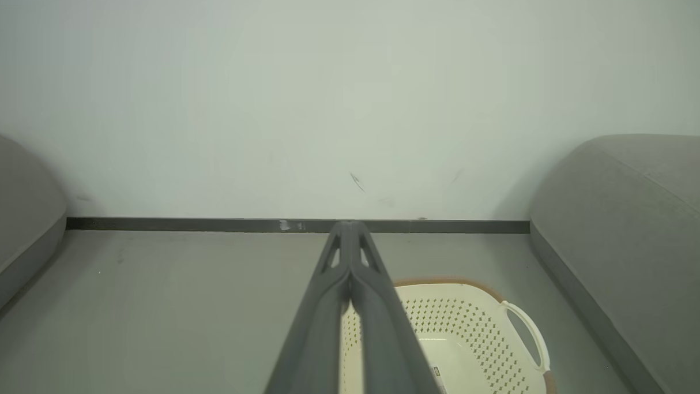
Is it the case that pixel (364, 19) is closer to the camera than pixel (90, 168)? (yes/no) Yes.
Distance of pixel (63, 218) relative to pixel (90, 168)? 14.3 centimeters.
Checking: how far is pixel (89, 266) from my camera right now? 67.9 centimeters.
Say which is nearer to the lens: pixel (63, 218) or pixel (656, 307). Pixel (656, 307).
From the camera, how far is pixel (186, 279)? 65.8 centimeters.
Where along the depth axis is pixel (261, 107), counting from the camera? 60.1 centimeters.
